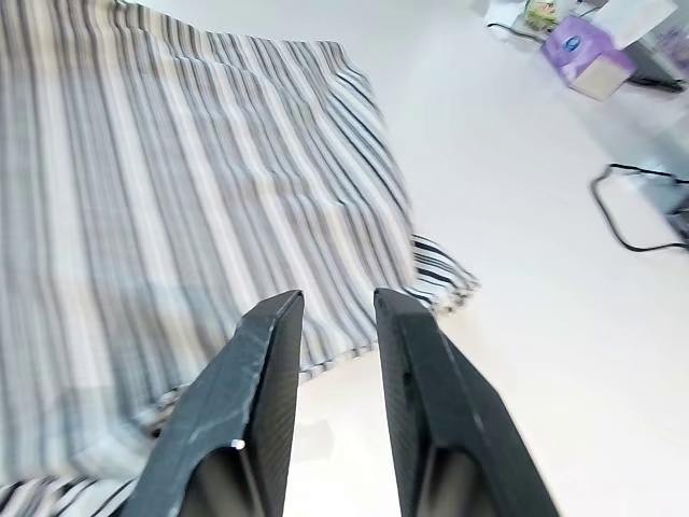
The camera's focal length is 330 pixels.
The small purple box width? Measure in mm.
149 mm
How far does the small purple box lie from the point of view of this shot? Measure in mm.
519 mm
